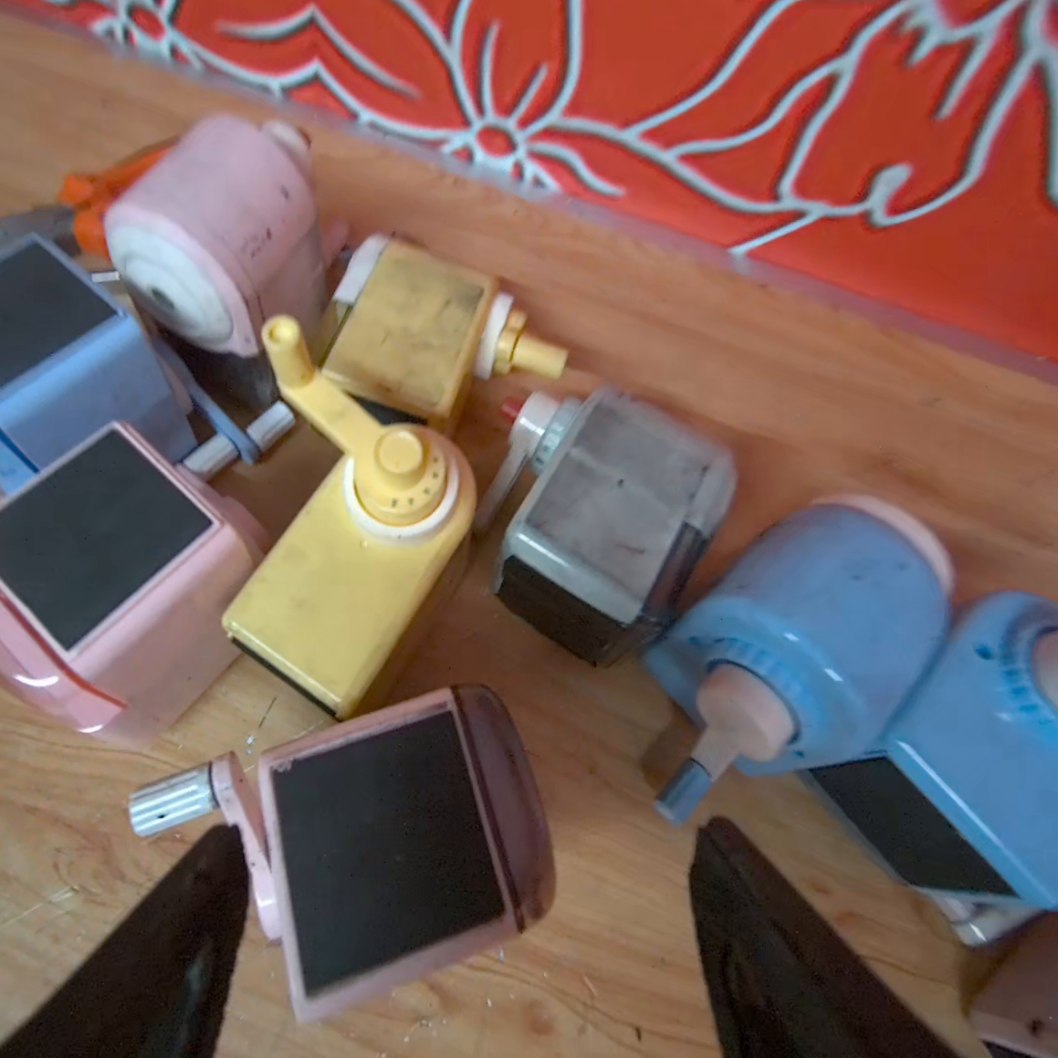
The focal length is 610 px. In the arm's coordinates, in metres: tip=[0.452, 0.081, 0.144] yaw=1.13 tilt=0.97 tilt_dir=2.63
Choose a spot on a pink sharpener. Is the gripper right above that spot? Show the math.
Pink sharpener: pixel (392, 843)
Spot straight below the gripper: (455, 861)
Error right in the image ≈ -0.014 m
Error up in the image ≈ 0.003 m
Image right, in the arm's axes = (cos(yaw), sin(yaw)) = (cos(1.13), sin(1.13)) = (0.427, 0.904)
Image up, in the arm's axes = (-sin(yaw), cos(yaw)) = (-0.904, 0.427)
Move = error right × image right + error up × image up = -0.014 × (0.427, 0.904) + 0.003 × (-0.904, 0.427) = (-0.009, -0.011) m
Goal = tip + move = (0.452, 0.081) + (-0.009, -0.011) = (0.443, 0.070) m
Length of the move = √((-0.009)² + (-0.011)²) = 0.014 m
Lined up (within 0.02 m)? 0.014 < 0.02, so yes
